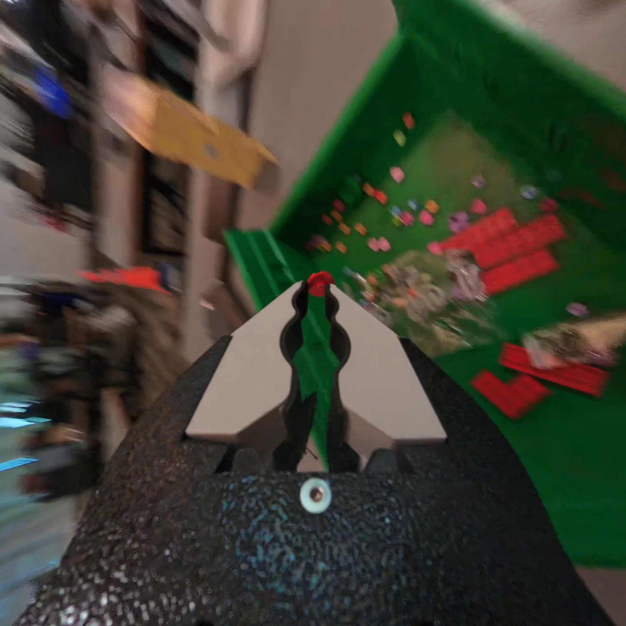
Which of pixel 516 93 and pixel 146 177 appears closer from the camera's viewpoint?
pixel 516 93

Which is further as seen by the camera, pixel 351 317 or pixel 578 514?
pixel 578 514

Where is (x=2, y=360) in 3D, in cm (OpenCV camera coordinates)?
(-571.4, 86.6, 482.7)

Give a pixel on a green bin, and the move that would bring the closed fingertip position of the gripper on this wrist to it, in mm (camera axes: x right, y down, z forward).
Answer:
(440, 84), offset (94, -153, 41)

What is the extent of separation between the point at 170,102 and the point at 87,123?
11.234ft

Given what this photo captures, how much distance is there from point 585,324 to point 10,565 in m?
8.25

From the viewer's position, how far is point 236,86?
1.359ft

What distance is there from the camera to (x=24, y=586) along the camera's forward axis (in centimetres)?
452.3

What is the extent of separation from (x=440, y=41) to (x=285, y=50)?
0.910 ft

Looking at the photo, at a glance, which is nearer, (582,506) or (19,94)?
(582,506)

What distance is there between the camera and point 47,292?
4606 mm

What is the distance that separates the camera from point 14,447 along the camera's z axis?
416.3 cm

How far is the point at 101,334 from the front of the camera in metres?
4.02

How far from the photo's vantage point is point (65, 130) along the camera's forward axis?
239.8 cm

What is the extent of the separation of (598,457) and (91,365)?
167.38 inches

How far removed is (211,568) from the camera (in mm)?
41

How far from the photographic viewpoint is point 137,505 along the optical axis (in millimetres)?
51

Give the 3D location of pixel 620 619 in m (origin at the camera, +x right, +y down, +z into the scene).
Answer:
(0.182, 0.181, 0.155)
